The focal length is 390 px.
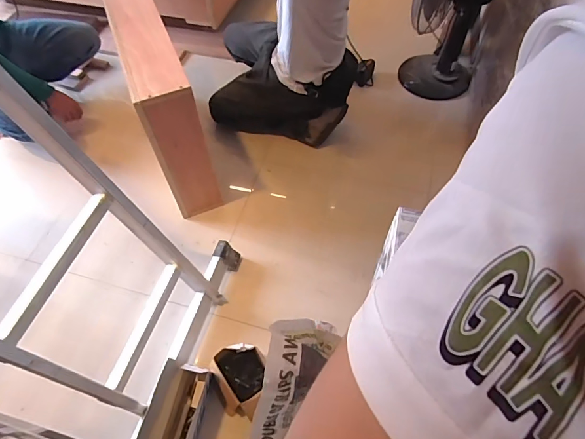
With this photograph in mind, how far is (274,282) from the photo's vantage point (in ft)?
3.929

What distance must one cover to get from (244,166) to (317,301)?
0.642m

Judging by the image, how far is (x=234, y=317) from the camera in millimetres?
1126

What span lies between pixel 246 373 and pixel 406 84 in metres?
1.340

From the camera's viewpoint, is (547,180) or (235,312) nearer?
(547,180)

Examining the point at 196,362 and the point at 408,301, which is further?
the point at 196,362

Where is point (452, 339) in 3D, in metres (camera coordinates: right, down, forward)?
(0.044, 0.033, 0.113)

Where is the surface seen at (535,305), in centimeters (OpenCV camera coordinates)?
(5.7, 2.0, 9.4)

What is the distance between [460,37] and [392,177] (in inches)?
26.66

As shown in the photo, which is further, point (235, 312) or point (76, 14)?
point (76, 14)

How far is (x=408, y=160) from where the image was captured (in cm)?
146.3

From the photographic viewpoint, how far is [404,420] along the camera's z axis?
0.118m

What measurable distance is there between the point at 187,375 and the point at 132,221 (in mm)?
400

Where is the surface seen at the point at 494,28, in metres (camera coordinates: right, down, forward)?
(0.739, -0.705, 1.423)

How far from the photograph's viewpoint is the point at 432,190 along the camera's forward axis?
1346 millimetres

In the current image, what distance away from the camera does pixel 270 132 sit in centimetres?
151.0

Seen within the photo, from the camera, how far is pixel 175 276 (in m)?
1.012

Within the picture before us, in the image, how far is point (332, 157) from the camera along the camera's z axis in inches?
58.65

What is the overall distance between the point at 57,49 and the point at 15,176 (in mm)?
515

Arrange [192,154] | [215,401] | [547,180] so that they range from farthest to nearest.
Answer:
[192,154], [215,401], [547,180]

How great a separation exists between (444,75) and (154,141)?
123.8 centimetres

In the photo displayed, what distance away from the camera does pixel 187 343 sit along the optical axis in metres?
1.068

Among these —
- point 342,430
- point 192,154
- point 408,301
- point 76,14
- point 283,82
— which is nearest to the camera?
point 408,301
